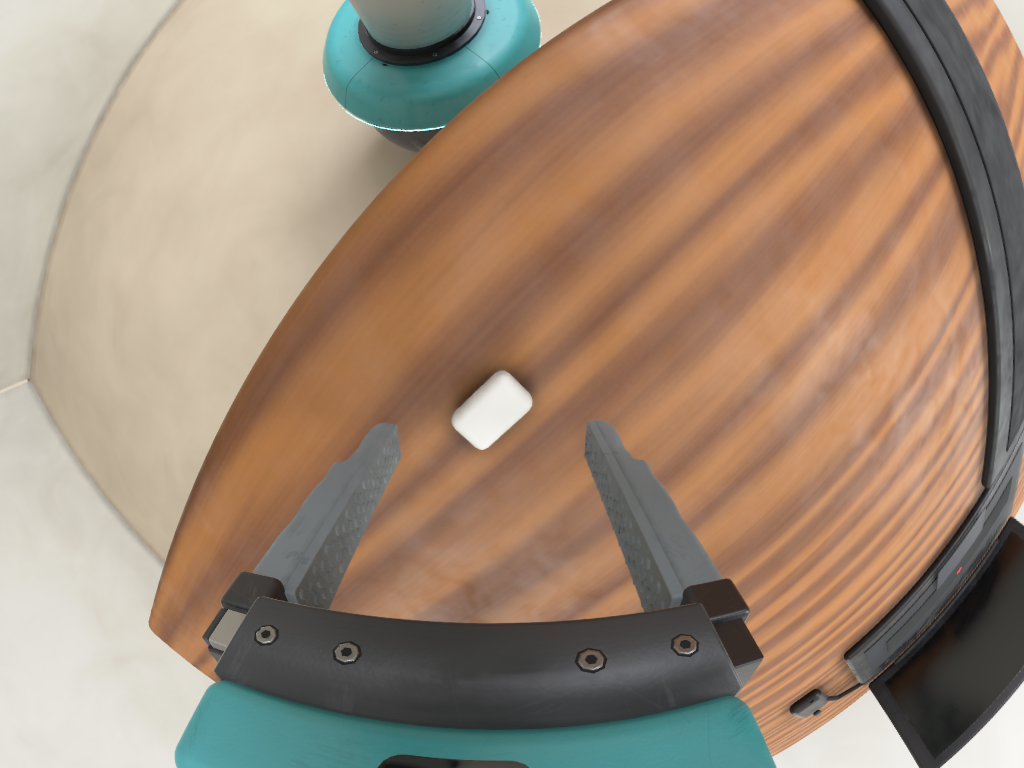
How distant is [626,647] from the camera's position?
0.048 meters

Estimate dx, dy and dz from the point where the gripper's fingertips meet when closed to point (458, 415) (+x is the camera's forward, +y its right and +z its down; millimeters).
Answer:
(20, -17, -9)

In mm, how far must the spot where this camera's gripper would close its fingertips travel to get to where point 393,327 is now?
75

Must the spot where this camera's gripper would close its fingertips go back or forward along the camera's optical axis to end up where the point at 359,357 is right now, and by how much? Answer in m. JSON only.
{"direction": "forward", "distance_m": 0.023}

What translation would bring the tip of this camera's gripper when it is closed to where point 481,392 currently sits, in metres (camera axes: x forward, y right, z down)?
(0.017, -0.006, -0.020)

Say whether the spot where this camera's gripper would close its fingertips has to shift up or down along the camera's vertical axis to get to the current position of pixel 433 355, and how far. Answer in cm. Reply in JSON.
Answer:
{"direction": "up", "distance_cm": 3.8}

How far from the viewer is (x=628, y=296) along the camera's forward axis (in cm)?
18.3

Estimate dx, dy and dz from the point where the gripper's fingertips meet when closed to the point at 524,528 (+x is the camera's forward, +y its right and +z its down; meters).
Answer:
(0.055, 0.016, 0.061)

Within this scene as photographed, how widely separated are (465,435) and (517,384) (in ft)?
0.117

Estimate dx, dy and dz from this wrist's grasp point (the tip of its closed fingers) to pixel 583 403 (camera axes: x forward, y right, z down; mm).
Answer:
(32, 46, -14)

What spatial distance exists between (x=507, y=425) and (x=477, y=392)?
0.070 feet

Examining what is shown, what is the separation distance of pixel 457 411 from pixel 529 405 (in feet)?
0.116

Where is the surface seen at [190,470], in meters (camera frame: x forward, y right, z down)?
(1.042, -1.154, 0.310)

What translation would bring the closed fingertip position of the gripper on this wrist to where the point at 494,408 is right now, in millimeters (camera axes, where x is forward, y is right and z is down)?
(17, 1, -13)

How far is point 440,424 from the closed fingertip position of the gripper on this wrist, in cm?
4.5

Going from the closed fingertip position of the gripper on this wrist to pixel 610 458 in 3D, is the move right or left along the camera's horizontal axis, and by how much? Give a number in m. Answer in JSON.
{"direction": "right", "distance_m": 0.043}

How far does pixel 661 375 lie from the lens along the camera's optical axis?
19.5 cm

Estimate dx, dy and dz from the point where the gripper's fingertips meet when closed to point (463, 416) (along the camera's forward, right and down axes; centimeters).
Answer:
(1.9, -1.4, -0.9)

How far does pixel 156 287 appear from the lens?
854 mm

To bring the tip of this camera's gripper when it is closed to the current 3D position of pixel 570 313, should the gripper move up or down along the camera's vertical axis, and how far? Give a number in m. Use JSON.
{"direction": "up", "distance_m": 0.058}
